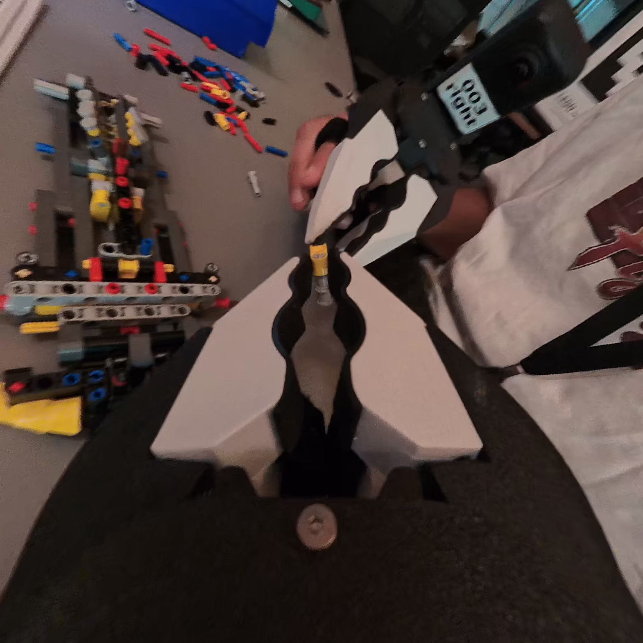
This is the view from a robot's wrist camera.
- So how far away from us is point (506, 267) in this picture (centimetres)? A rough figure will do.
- Somewhere near 32 centimetres.
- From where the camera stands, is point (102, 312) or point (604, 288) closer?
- Point (102, 312).
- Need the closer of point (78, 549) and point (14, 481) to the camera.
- Looks like point (78, 549).
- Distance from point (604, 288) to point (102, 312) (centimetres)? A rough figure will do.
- approx 33 centimetres
